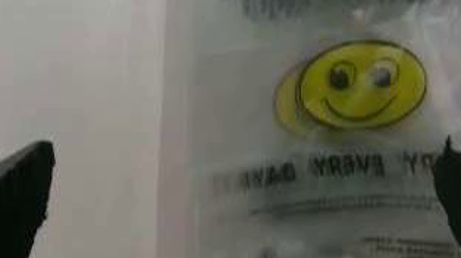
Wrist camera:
The bag is how far from the camera? Answer in a sentence.
It's roughly 16.4 inches from the lens.
Okay, and how long is the yellow smiley at (363, 85)? Tell me briefly.
Roughly 5.3 inches.
